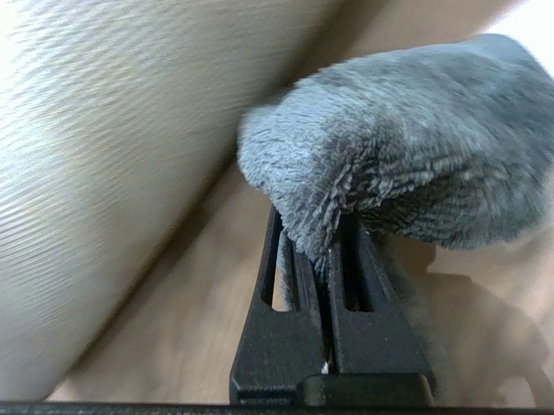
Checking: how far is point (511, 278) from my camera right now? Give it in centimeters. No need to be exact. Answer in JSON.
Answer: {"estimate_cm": 17}
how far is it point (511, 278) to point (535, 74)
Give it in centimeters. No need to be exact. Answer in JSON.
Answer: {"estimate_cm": 9}
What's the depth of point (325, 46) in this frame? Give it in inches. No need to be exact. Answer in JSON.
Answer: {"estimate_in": 8}
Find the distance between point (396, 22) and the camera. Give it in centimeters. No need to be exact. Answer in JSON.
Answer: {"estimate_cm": 19}
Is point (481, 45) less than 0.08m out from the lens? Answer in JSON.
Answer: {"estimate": false}
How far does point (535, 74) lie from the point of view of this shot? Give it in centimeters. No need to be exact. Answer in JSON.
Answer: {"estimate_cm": 14}
